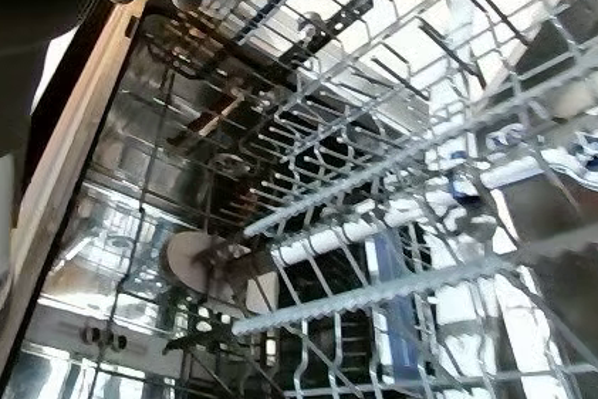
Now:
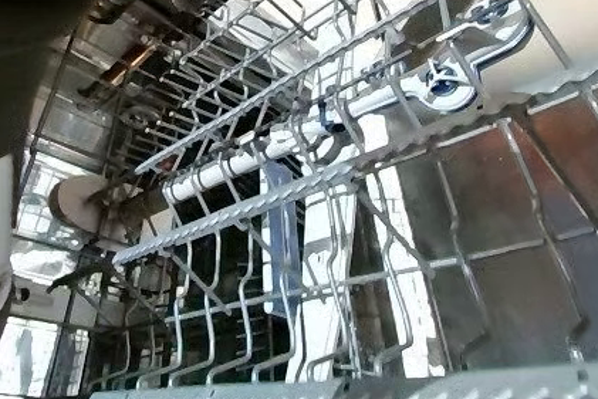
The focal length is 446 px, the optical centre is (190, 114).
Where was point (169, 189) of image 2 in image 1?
[278, 251]
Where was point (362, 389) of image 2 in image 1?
out of view
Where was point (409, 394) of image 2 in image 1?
out of view
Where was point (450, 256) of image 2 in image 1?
out of view
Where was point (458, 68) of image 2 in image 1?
out of view
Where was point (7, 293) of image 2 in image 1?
on the gripper
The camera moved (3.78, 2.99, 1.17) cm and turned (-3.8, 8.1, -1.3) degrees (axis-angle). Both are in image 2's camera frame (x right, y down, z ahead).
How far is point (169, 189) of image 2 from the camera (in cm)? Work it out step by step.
Same point in image 1: (278, 251)
Lens distortion: small
Without the rotation = (278, 251) rotated by (3.8, -8.1, 1.3) degrees = (210, 218)
Shift in x = 210 - 169 = 41 px
Pixels from centre = 210 - 190 = 20 px
Depth = (focal length * move right - pixels from centre * move ahead) / shift = (446 * 3.78 - 20 * 1.17) / 41 = (1685.88 - 23.4) / 41 = 1662.48 / 41 = 40.5 cm
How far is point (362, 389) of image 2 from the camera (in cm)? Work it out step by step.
Same point in image 1: out of view, so can't triangulate
Depth by eye: about 15.7 cm
